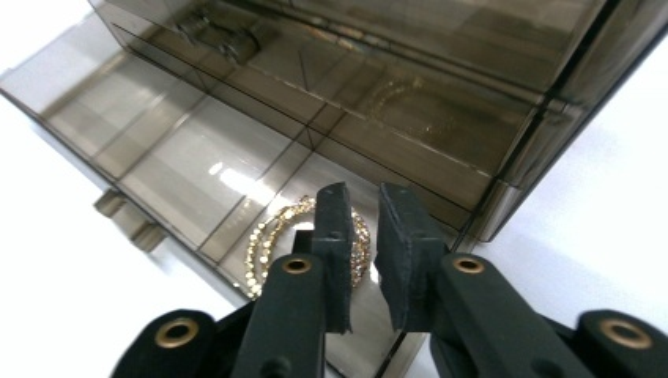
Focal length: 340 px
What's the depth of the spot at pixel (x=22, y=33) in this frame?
0.239 m
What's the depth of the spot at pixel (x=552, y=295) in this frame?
0.120 m
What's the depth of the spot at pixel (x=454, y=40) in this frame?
0.076 m
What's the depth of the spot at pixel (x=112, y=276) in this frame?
0.140 m
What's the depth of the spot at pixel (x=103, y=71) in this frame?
0.203 m
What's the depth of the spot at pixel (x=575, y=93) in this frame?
0.068 m
